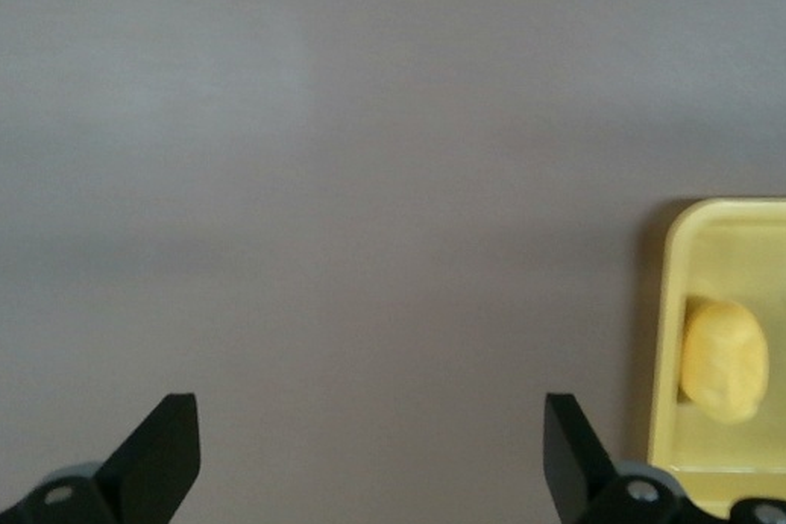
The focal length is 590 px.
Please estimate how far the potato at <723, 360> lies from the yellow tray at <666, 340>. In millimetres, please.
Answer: It comes to 42 millimetres.
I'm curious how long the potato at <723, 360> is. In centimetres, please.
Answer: I'd say 9.1 centimetres.
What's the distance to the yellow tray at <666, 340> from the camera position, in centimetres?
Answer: Depth: 46.1 centimetres.
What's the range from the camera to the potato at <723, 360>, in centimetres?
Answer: 43.1 centimetres or so.
